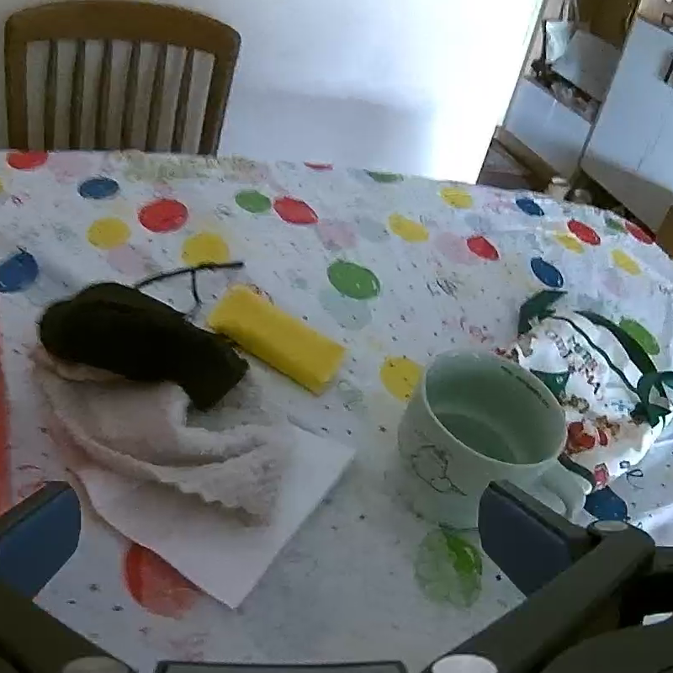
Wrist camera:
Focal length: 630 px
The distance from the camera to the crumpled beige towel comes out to 0.304 metres.
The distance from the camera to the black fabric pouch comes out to 0.341 metres.
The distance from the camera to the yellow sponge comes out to 0.417 metres.
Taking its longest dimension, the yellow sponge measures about 0.095 metres.
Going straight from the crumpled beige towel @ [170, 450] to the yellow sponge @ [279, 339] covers 0.137 metres.
